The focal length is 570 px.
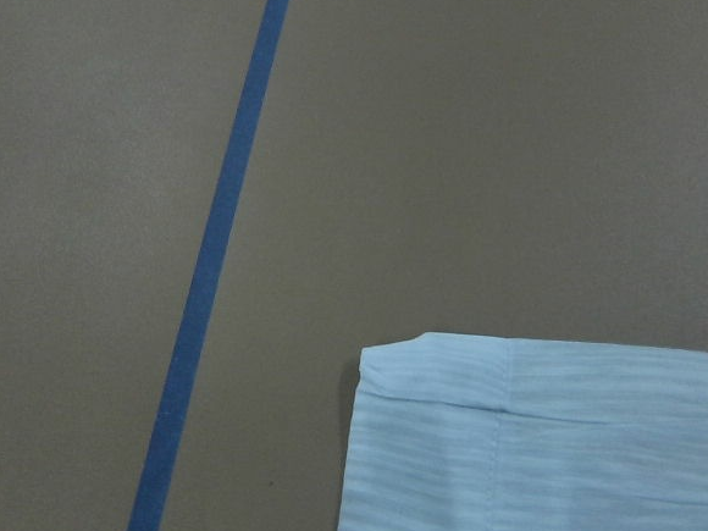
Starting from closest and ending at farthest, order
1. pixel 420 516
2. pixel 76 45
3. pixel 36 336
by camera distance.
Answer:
pixel 420 516 < pixel 36 336 < pixel 76 45

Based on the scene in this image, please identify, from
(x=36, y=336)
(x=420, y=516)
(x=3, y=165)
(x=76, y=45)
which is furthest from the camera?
(x=76, y=45)

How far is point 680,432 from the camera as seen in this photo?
0.182 meters

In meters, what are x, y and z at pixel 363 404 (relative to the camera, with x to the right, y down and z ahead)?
(0.003, 0.046, 0.188)

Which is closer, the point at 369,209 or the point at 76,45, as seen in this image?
the point at 369,209

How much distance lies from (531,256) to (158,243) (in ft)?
0.457

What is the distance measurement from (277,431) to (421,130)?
129 mm

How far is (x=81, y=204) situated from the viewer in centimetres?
22.2

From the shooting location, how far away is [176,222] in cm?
21.8

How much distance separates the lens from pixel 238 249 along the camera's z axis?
21.3 cm

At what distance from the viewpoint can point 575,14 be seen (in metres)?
0.251

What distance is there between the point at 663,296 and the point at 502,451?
8.1 cm

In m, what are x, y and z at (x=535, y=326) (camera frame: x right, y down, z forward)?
(0.063, 0.021, 0.199)

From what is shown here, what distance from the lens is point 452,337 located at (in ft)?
0.643

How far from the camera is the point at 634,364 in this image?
0.191 metres

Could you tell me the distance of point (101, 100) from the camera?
0.241m

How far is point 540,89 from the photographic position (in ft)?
0.775

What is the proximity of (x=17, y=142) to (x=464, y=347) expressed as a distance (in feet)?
0.650

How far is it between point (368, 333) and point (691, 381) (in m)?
0.108

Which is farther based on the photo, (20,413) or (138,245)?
(138,245)

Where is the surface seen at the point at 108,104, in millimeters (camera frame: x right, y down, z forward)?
(-104, -68, 240)

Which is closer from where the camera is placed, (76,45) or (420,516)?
(420,516)

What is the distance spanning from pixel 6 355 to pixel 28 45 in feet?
0.469
